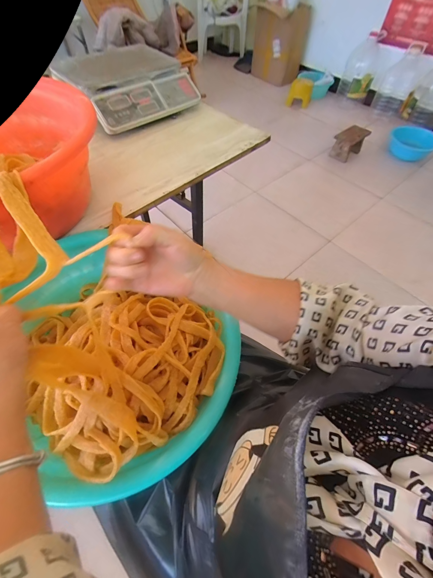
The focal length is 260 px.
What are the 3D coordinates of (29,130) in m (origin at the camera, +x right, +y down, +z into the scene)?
(-0.428, -0.363, 0.592)

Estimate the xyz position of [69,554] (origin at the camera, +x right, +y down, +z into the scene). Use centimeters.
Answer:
(-11.1, 19.9, 19.4)

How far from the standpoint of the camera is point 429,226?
1.38 metres

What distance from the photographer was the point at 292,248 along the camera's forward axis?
1566 millimetres

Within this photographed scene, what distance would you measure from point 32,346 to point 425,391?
392 millimetres

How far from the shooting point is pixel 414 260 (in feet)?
4.59

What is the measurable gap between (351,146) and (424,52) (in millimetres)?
646

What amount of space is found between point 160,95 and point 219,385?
2.796ft

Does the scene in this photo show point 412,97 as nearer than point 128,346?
No

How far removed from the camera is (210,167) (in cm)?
67.0

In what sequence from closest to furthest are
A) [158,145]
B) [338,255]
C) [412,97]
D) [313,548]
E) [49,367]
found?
[313,548] < [49,367] < [158,145] < [338,255] < [412,97]

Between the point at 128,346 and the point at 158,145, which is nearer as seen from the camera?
the point at 128,346

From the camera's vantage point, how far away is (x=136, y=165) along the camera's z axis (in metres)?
0.69

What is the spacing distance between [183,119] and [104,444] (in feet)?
2.88

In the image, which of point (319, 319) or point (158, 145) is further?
point (158, 145)

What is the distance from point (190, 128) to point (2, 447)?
2.770ft

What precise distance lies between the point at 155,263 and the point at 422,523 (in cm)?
29.7

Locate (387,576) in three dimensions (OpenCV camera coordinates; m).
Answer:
(0.079, 0.133, 0.120)

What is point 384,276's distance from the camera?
1415 mm

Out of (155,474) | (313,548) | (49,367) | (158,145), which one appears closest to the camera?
(313,548)

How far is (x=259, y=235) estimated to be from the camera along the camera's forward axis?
1.60m

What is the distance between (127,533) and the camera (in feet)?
1.27

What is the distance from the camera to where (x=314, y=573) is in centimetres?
15.3
